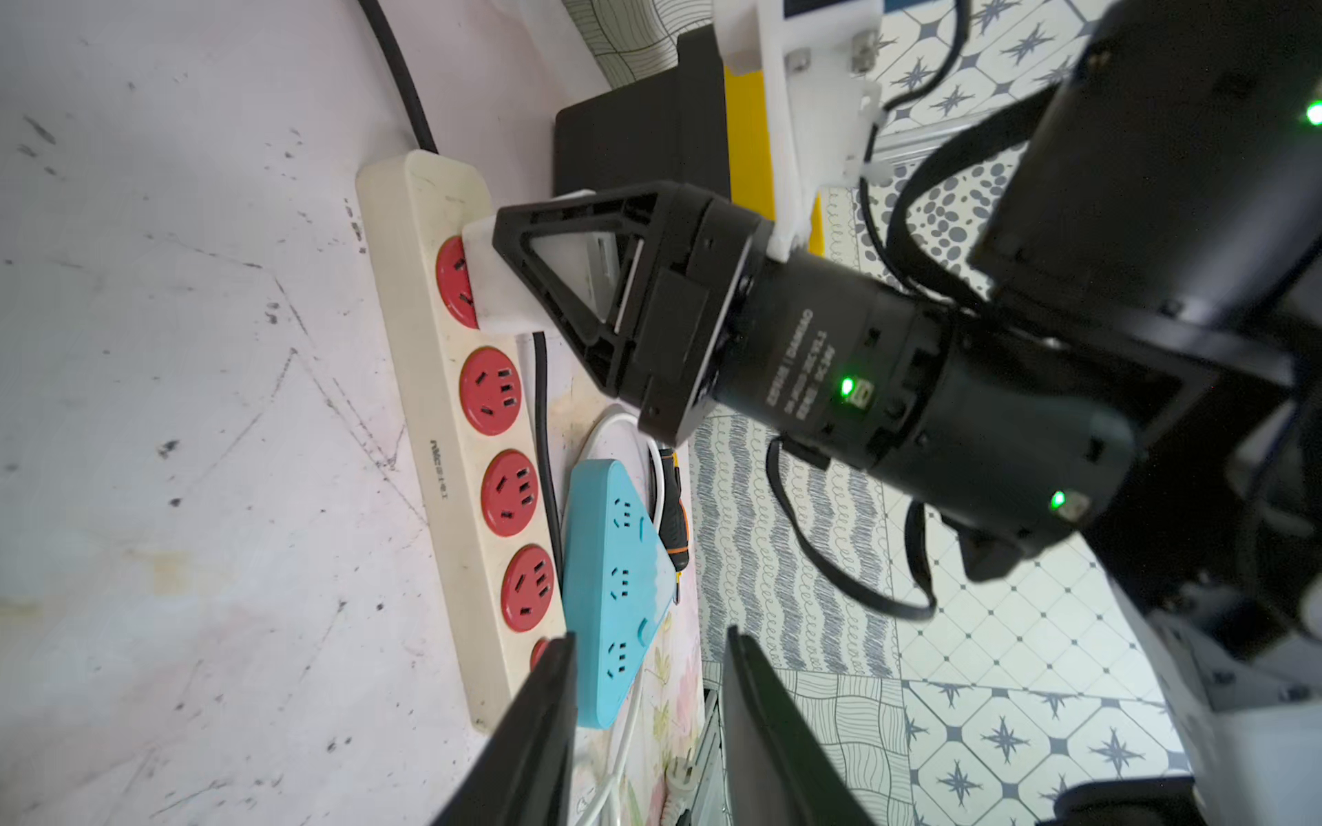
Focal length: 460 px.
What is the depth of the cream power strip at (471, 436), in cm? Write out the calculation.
Actual size ≈ 5.1 cm
Endpoints: (412, 449), (529, 424)
Size in pixels = sqrt((529 - 412)^2 + (449 - 424)^2) = 120 px
Distance = focal length * actual size / size in pixels = 460 * 5.1 / 120 = 19.6 cm
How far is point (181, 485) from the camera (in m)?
0.126
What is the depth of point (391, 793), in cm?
18.0
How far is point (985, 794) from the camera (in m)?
0.591
